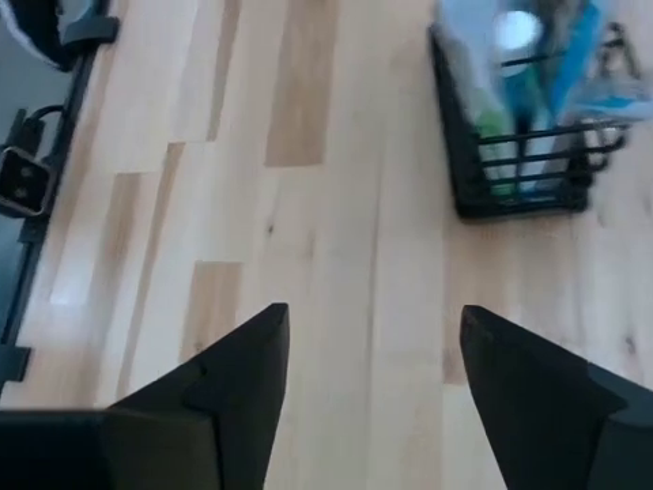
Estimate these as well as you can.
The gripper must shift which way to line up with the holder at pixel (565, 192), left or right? Right
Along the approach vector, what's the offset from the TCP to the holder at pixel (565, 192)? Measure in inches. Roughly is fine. About 6 inches
